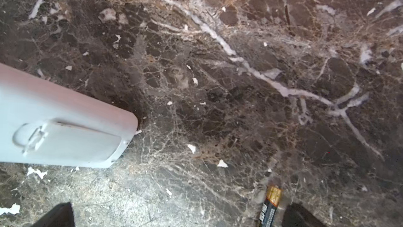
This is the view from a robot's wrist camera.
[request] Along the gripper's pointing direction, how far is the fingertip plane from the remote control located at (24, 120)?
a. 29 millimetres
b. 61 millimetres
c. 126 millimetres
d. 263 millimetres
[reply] a.
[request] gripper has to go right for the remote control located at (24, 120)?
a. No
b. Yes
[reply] a.
